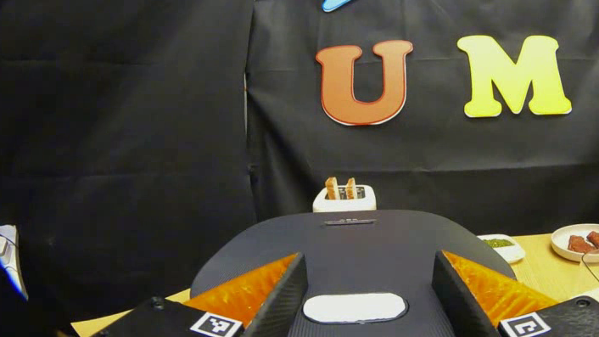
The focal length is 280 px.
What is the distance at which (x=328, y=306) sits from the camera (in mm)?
128

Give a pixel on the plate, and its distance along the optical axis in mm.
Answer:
[590,242], 298 mm

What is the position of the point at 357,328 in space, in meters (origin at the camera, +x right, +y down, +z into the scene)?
(0.021, 0.088, 0.108)

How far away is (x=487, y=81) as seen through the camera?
1.884 ft

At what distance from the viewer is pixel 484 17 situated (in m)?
0.547

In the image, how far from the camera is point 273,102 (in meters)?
0.890

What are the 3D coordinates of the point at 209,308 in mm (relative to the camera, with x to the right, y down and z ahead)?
(-43, 66, 96)

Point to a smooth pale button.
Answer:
(355,307)

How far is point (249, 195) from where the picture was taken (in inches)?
37.27

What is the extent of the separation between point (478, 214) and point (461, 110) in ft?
1.112

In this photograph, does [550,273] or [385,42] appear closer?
[550,273]

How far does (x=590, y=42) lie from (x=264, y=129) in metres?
1.158

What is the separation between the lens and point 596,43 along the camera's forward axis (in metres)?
0.340

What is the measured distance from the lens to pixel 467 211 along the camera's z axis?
631 millimetres

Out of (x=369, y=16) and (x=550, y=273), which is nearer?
(x=550, y=273)

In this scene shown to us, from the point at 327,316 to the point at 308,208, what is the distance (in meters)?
0.762

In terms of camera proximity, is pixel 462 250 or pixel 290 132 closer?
pixel 462 250

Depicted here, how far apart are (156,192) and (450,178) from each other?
86.7 cm

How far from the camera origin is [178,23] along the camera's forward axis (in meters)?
0.728
